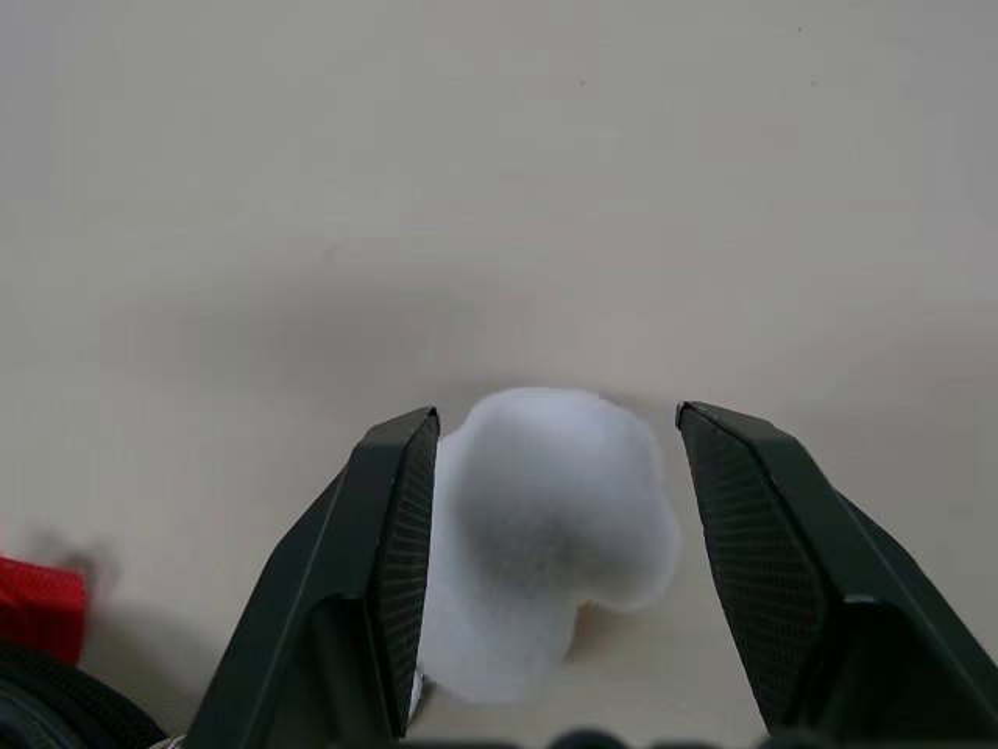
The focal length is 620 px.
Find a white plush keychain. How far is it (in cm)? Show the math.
Pixel: (552, 511)
Edge pixels: (542, 682), (568, 390)
Apparent size = sqrt((568 - 542)^2 + (682 - 390)^2) = 293 px
Actual size: about 5.4 cm
Distance = focal length * actual size / apparent size = 620 * 5.4 / 293 = 11.4 cm
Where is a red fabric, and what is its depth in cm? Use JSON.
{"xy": [42, 599], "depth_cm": 14.8}
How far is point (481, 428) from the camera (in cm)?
11.8
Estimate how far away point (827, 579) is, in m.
0.061
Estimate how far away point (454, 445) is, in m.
0.118
